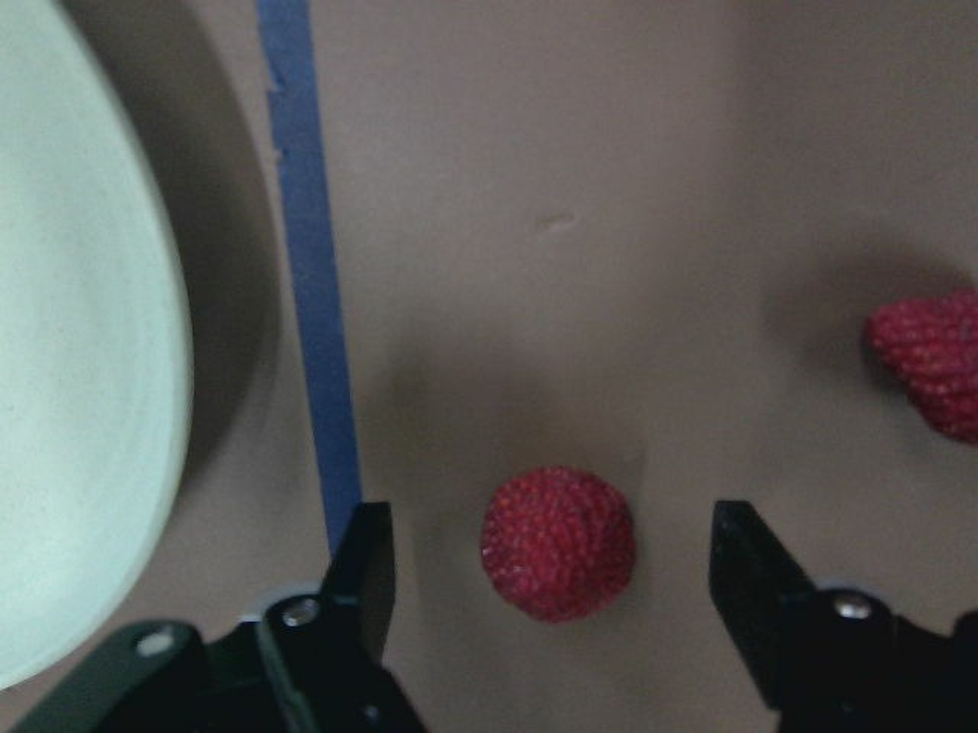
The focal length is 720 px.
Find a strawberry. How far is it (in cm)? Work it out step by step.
Location: (558, 541)
Endpoints: (545, 467), (569, 619)
Size in the image = sqrt((569 - 545)**2 + (619 - 467)**2) = 154 px
Physical size ~ 3.2 cm
Distance from the camera = focal length * physical size / size in the image = 720 * 3.2 / 154 = 15.0 cm
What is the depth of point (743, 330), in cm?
14.7
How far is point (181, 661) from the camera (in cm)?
9.7
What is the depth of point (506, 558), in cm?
14.7
